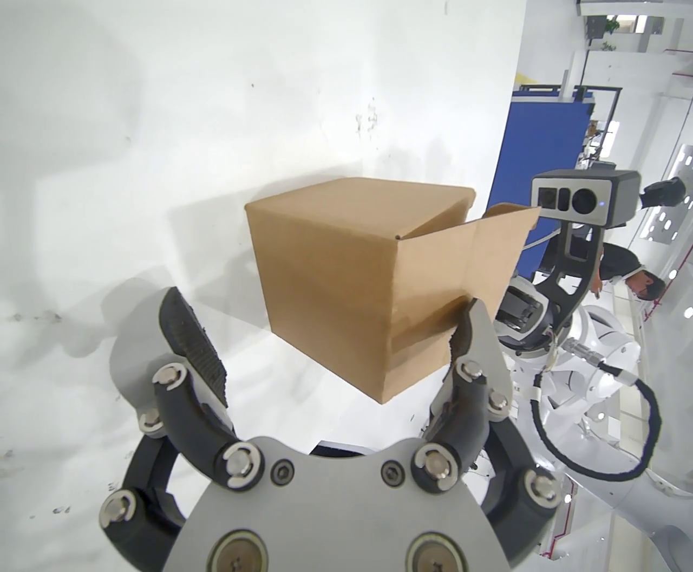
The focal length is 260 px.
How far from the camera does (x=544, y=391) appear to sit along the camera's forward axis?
0.266m

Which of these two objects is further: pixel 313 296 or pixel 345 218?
pixel 313 296

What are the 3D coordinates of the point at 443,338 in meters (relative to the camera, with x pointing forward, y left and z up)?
(0.128, -0.053, -0.022)

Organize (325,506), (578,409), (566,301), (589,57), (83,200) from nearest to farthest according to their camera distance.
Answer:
(325,506)
(83,200)
(566,301)
(578,409)
(589,57)

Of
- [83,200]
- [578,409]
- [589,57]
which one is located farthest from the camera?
[589,57]

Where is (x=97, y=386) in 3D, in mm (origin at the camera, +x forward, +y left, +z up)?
(95, 94, -36)

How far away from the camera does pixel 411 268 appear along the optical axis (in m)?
0.086

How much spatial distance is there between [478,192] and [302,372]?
405 millimetres

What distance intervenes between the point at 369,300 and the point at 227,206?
75 millimetres

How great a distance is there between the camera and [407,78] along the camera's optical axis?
0.593ft

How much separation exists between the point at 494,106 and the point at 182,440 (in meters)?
0.485

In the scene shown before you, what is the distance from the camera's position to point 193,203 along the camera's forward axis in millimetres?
101

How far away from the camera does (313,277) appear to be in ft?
0.360

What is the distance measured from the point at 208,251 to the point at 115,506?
0.090 meters

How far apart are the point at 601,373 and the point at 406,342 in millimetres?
247

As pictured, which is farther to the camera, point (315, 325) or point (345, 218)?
point (315, 325)

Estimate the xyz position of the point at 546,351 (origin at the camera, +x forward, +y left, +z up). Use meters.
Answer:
(0.217, -0.181, -0.051)

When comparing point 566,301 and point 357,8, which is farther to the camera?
point 566,301

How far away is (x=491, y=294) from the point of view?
0.449ft

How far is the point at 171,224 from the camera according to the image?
0.321ft

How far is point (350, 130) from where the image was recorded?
0.155 m

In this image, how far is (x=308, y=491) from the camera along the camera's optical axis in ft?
0.181

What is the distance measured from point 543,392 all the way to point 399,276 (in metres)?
0.295
